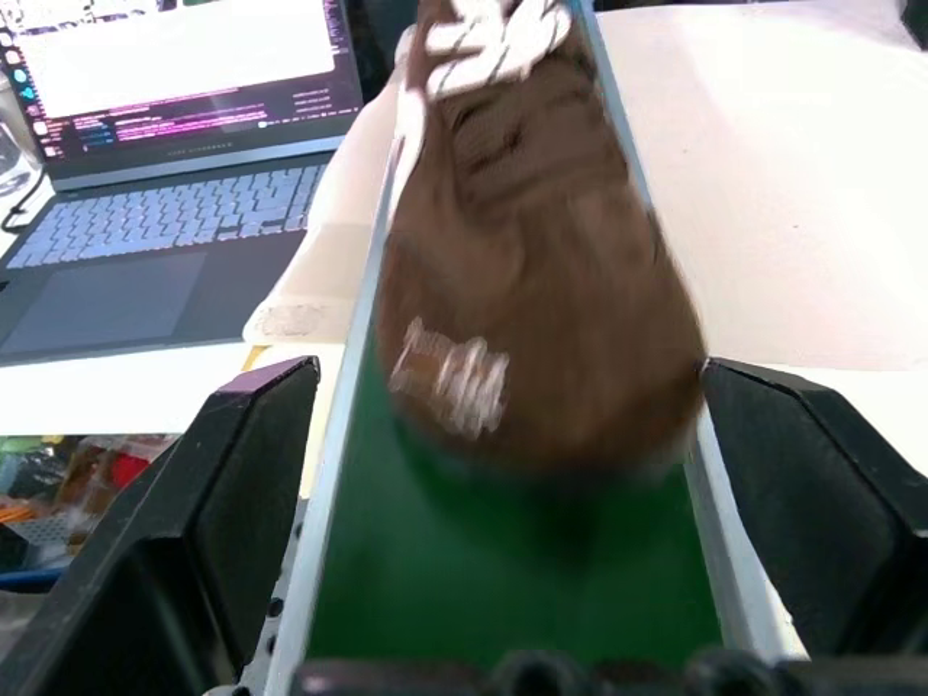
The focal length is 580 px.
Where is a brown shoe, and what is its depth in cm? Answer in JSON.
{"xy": [540, 341], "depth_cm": 10.5}
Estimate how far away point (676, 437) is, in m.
0.105
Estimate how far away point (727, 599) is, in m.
0.100
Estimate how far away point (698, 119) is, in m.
0.327
